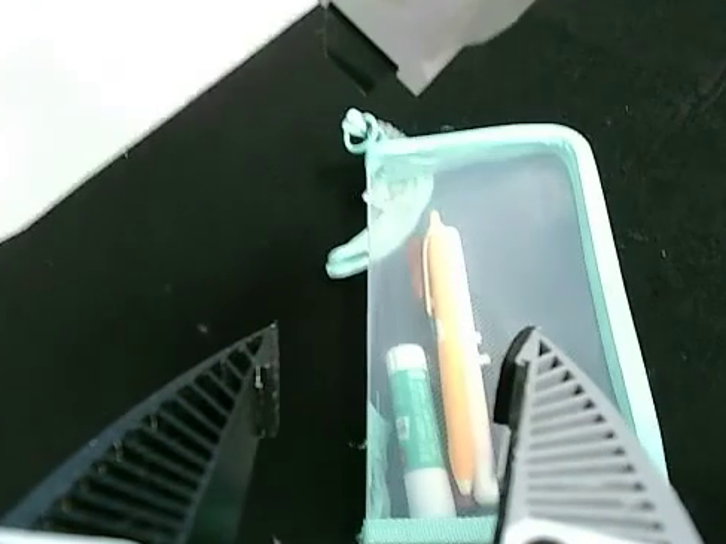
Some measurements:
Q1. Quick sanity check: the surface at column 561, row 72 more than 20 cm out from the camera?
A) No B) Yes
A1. B)

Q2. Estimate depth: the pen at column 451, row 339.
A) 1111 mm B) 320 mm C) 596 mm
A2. B)

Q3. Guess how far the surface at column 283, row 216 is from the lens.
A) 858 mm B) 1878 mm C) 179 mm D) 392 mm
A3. D)

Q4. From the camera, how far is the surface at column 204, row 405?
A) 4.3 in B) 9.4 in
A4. A)

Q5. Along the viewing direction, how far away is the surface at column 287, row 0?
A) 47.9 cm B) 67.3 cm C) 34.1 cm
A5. A)

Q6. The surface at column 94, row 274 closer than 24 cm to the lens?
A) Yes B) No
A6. B)

